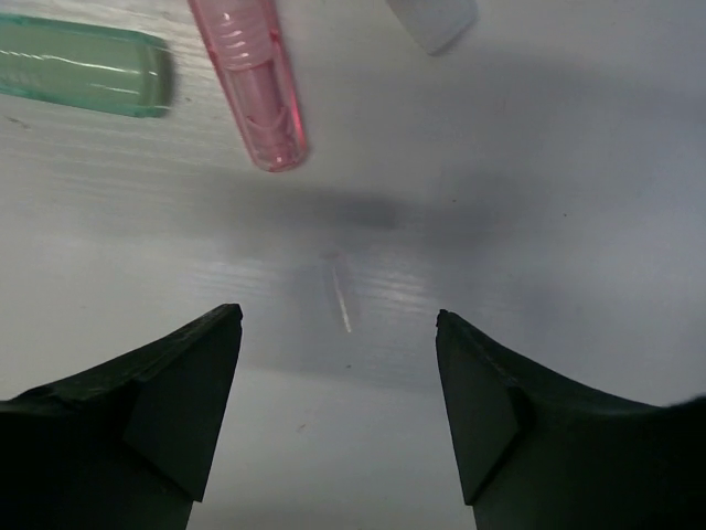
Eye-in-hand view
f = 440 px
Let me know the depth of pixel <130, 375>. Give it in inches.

Maybe 3.3 inches.

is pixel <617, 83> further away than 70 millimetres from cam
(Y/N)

Y

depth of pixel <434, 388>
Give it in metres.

Roughly 0.219 metres from the viewpoint.

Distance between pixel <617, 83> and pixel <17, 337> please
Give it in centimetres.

Looks like 27.0 centimetres.

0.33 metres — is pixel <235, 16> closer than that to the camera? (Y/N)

Y

